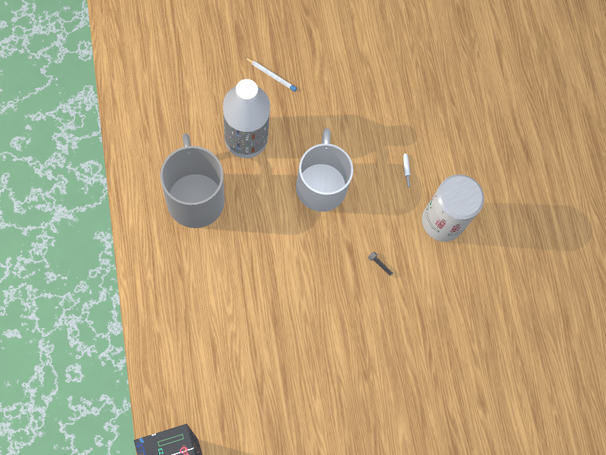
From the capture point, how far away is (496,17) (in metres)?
1.481

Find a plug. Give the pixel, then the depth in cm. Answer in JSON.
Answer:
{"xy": [407, 168], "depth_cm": 138.4}

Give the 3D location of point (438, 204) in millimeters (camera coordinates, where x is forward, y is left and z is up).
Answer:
(1259, -189, 32)

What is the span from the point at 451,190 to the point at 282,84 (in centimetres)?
33.8

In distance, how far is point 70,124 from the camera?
2.308 metres

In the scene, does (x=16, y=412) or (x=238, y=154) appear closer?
(x=238, y=154)

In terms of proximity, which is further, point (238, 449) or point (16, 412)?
point (16, 412)

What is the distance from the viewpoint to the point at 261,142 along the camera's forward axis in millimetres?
1344

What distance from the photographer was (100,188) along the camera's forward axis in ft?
7.428

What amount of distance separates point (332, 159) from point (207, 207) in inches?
8.36

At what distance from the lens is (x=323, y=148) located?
1319mm

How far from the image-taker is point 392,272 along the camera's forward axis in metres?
1.335

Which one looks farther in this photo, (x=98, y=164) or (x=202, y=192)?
(x=98, y=164)

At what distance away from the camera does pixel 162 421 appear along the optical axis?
126.0 centimetres

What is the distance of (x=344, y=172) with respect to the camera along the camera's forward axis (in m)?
1.359

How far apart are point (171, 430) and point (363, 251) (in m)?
0.470

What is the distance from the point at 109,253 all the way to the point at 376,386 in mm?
1104

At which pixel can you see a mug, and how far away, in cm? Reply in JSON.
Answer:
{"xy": [323, 175], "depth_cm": 137.6}

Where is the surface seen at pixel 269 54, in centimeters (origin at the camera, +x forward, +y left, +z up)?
(143.4, 5.4, 27.5)
